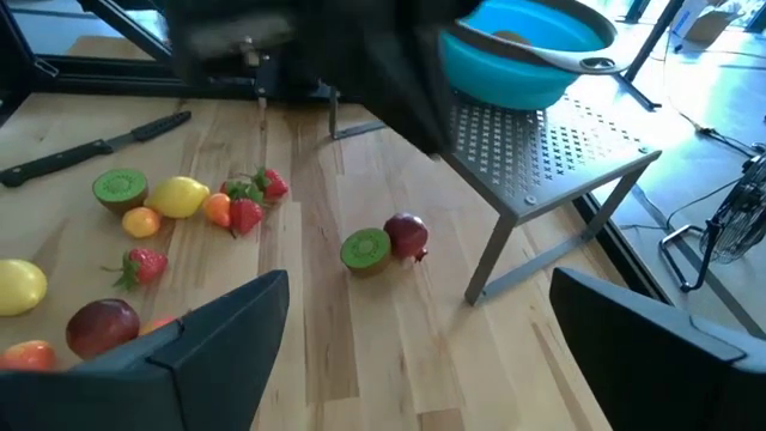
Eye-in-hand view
Since the maroon fruit at 407,234 won't move, the perforated metal rack at 539,144 must go to the left in the image to meet it.
The answer for where the perforated metal rack at 539,144 is vertically in the image relative to the maroon fruit at 407,234 is up.
